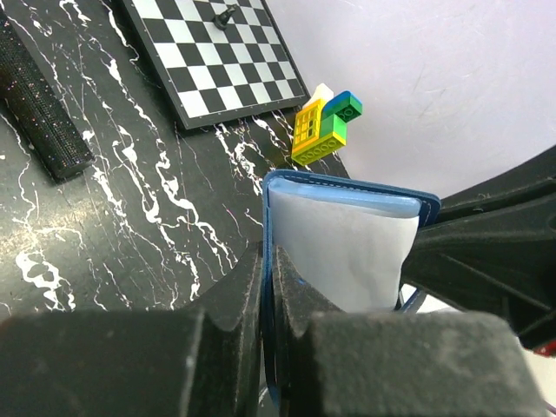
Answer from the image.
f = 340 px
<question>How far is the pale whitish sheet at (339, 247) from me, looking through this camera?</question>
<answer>About 15.1 centimeters.</answer>
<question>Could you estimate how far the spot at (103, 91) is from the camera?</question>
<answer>About 39.7 centimeters.</answer>
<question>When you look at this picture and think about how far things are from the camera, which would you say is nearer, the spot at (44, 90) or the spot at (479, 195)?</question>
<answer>The spot at (479, 195).</answer>
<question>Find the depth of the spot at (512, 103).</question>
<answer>About 53.0 centimeters.</answer>
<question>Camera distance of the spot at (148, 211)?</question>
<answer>About 39.4 centimeters.</answer>
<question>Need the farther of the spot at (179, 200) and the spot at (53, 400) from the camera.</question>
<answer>The spot at (179, 200).</answer>
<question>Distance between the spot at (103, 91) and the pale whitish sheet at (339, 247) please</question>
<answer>About 37.0 centimeters.</answer>
